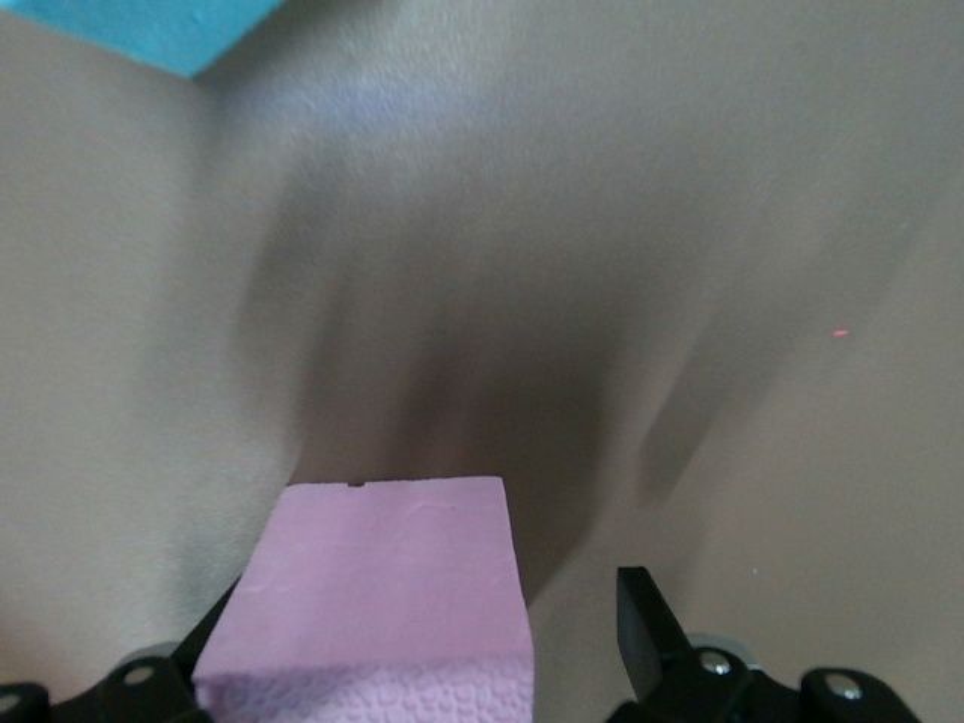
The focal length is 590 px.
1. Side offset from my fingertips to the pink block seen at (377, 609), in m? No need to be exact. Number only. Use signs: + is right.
-0.01
